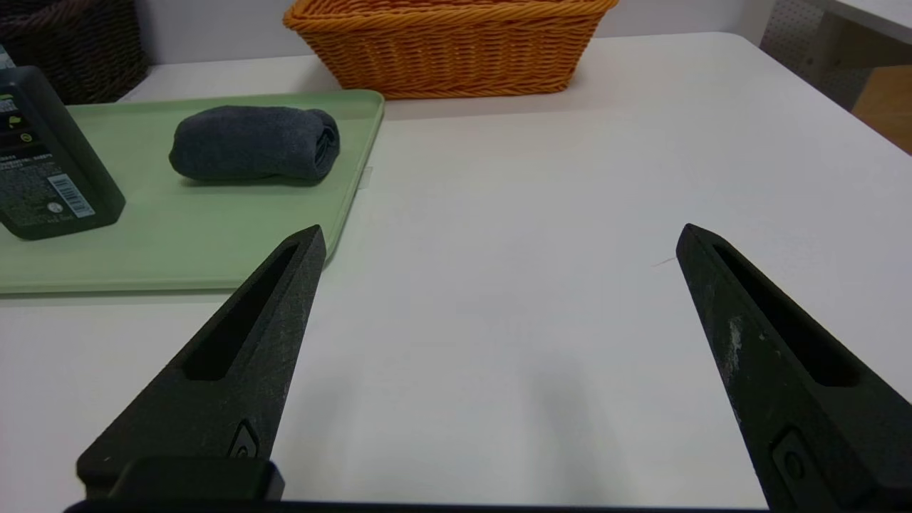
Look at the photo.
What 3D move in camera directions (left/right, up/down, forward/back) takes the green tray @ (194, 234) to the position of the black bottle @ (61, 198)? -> 8.5 cm left, 2.3 cm up, 0.8 cm back
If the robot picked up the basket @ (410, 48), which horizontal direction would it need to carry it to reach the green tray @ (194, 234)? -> left
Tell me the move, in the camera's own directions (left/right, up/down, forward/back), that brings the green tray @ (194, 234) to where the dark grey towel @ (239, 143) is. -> 2.3 cm right, 6.5 cm up, 1.6 cm forward
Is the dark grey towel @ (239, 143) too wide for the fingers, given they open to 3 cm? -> yes
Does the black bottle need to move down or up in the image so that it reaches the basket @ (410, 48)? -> up
